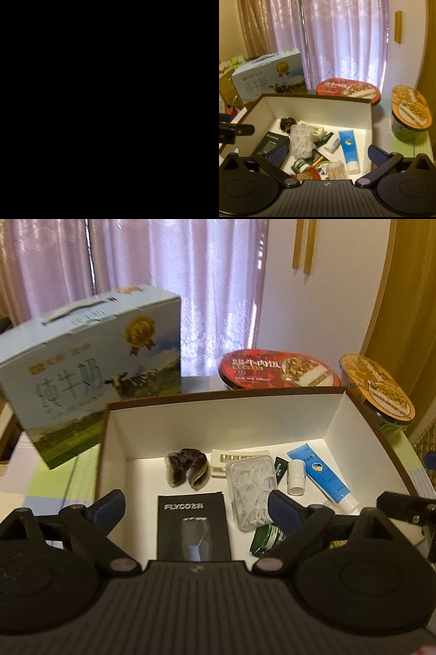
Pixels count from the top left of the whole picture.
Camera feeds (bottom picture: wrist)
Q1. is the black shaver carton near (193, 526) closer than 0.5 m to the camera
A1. Yes.

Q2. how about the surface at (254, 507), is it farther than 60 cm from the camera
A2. No.

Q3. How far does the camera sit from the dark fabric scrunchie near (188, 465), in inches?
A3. I'd estimate 13.2 in.

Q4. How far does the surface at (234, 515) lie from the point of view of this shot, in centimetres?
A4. I'd say 29.9 cm.

